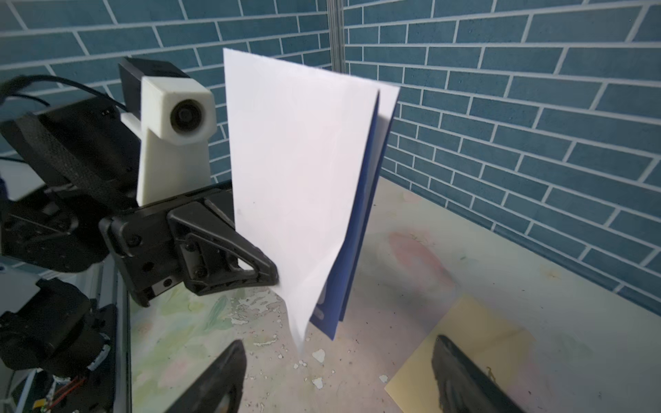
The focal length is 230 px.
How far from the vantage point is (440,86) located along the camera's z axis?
535 millimetres

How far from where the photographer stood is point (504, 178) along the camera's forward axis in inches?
19.78

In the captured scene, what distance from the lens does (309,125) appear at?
9.3cm

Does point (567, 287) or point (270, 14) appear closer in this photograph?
point (567, 287)

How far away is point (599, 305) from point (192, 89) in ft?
2.05

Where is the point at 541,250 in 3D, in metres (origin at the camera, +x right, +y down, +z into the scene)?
(0.438, 0.066, 0.497)

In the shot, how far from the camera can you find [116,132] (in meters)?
0.18

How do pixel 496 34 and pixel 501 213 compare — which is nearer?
pixel 496 34

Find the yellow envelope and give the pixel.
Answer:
(465, 343)

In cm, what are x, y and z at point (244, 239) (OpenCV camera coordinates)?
(-6.0, 1.4, 15.2)

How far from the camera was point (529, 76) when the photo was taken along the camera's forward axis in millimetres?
406

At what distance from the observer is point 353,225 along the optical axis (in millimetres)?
99

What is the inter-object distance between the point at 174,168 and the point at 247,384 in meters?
0.32

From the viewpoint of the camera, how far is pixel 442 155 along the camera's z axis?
60.1 cm

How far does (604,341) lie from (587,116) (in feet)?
1.07

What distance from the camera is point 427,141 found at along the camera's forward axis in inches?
24.34

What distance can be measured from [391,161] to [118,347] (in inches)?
29.91

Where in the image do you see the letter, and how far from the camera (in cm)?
(297,171), 10.5 cm
